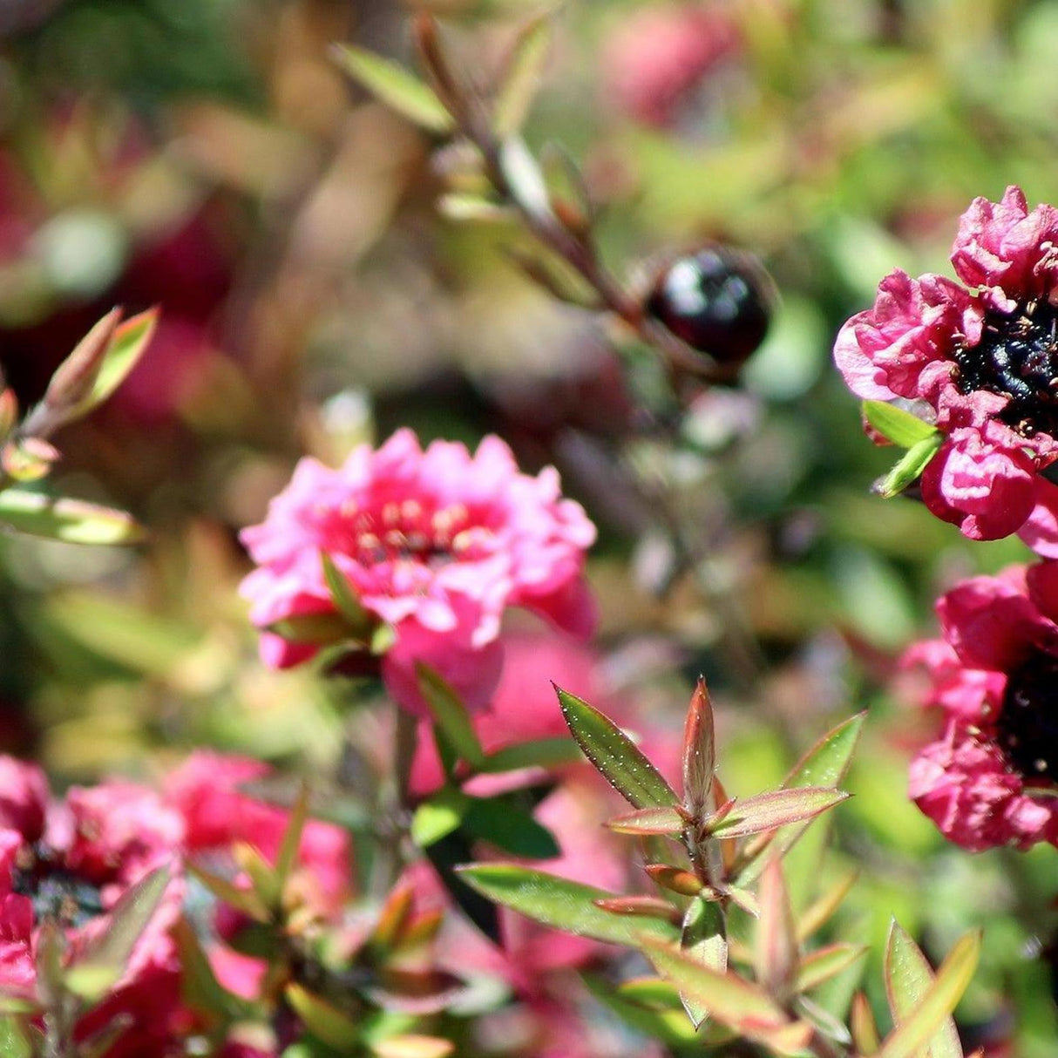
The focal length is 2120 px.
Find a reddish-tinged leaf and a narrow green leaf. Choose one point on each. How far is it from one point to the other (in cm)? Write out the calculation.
Reddish-tinged leaf: pixel (698, 752), depth ~ 9.0 cm
Narrow green leaf: pixel (562, 904), depth ~ 9.6 cm
Gap across the image ~ 0.9 cm
Depth gap = 9.6 - 9.0 = 0.6 cm
Distance = sqrt(gap across the image**2 + depth gap**2) = sqrt(0.9**2 + 0.6**2) = 1.1 cm
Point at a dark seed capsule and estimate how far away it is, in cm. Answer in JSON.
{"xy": [715, 302], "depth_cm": 11.7}
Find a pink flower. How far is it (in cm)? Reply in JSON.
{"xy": [422, 557], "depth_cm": 11.0}
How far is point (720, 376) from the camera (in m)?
0.12
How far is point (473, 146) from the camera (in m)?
0.12
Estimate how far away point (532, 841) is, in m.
0.10
